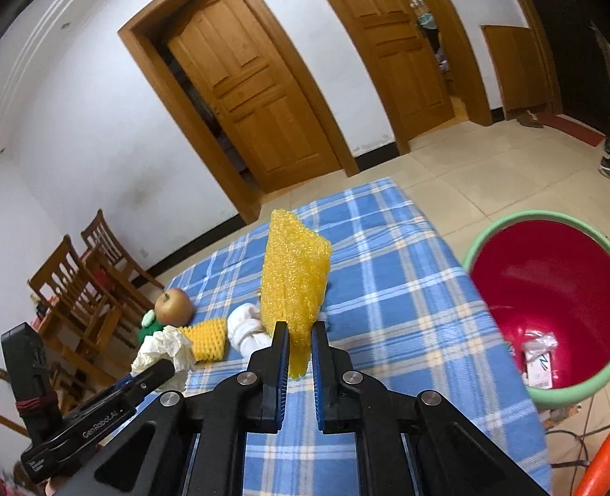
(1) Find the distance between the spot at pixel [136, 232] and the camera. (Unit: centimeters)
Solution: About 198.2 centimeters.
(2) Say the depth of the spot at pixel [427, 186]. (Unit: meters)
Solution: About 1.310 meters.
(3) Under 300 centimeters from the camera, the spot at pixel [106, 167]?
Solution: Yes.
